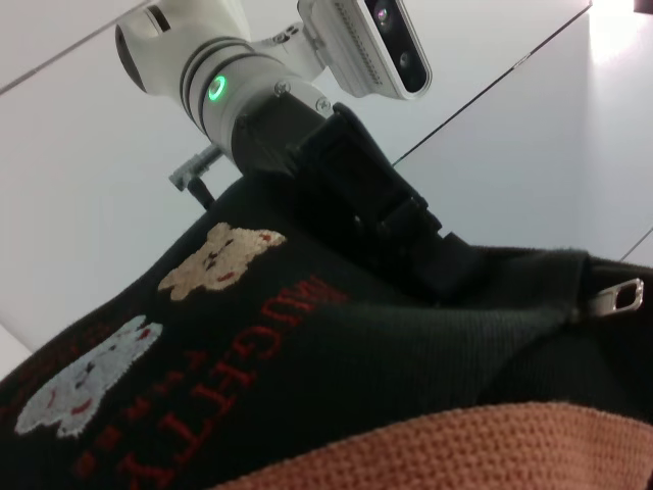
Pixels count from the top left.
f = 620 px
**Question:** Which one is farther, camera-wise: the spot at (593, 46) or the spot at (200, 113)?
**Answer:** It would be the spot at (593, 46).

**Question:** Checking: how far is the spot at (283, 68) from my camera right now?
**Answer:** Looks like 32.4 centimeters.

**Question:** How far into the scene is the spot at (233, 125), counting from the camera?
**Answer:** The camera is 30.8 centimeters from the spot at (233, 125).

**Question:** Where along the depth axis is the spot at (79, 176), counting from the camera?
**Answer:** I'd estimate 76.9 centimeters.

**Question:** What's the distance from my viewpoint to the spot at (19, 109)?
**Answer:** 70.7 centimeters from the camera.

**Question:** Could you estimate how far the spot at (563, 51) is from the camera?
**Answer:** Roughly 104.9 centimeters.

